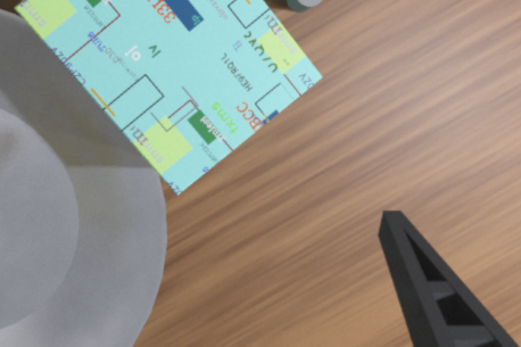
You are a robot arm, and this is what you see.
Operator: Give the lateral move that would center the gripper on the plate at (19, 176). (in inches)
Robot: 4.2 in to the left.
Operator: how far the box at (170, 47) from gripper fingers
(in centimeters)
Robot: Approx. 10.1 cm.
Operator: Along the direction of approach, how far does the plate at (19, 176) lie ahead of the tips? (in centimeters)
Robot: Approx. 14.6 cm.
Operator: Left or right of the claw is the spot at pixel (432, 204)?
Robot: Right.
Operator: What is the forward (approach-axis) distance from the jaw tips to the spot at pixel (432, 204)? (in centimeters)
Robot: Approx. 14.9 cm.
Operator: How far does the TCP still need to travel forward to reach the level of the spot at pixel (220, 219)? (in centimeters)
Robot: Approx. 14.2 cm.
